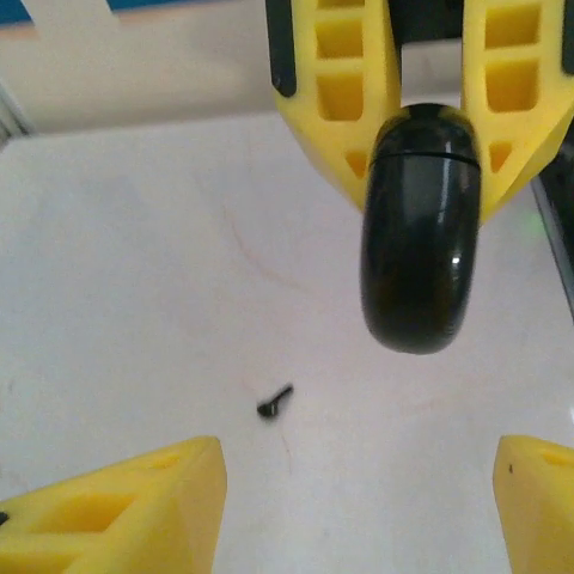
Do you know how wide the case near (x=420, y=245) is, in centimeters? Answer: About 1.9 centimeters across.
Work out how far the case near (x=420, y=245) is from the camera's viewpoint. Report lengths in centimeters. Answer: Somewhere near 7.6 centimeters.
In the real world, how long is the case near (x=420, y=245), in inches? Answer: 1.8 inches or so.
